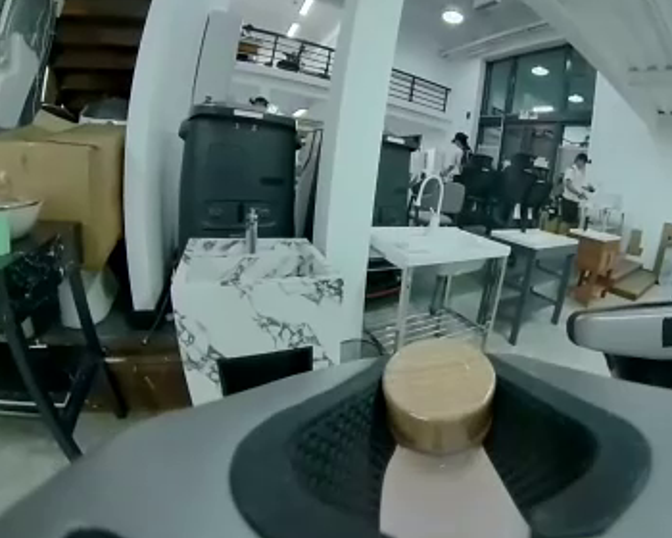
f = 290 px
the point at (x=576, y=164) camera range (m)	3.36
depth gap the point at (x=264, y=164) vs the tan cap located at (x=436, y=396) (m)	1.32
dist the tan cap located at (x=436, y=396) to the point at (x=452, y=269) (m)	1.35
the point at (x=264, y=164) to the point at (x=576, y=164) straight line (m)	4.72
